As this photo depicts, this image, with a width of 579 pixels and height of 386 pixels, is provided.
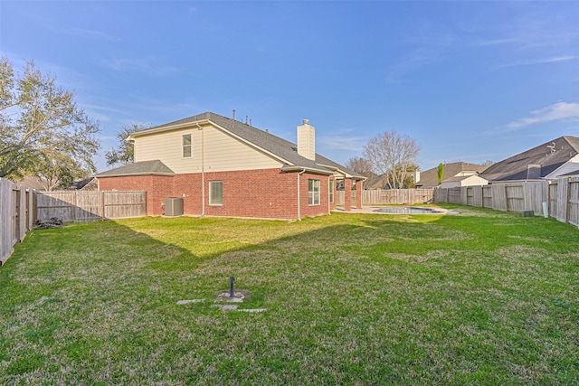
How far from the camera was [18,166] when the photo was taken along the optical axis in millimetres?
21859

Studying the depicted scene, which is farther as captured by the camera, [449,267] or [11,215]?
[11,215]

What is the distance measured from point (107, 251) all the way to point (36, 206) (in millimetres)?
8926

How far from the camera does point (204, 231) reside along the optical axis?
10.6m

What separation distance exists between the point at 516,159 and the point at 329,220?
29.0 m

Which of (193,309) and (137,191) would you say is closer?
(193,309)

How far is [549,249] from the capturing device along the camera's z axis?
6602 millimetres

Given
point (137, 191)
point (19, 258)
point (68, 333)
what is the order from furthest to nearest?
point (137, 191) → point (19, 258) → point (68, 333)

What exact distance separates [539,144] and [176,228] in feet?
123

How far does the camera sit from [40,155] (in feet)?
70.8

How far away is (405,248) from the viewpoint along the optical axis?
23.5ft

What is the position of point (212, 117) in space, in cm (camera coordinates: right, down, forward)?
(-433, -425, 1647)

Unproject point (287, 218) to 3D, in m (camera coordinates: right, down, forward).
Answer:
(-0.11, 1.18, 13.76)

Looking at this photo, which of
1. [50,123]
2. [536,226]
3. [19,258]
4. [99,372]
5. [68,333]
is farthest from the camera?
[50,123]

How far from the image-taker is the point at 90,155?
75.9ft

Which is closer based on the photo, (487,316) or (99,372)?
(99,372)

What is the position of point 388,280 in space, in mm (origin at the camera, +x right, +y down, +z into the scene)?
(1563, 1385, 4641)

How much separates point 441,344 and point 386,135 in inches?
1624

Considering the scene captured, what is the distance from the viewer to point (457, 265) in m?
5.49

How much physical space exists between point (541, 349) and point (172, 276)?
4.90 m

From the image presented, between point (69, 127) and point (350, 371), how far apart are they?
26642 millimetres

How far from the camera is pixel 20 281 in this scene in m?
4.81

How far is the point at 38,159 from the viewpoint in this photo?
71.4ft
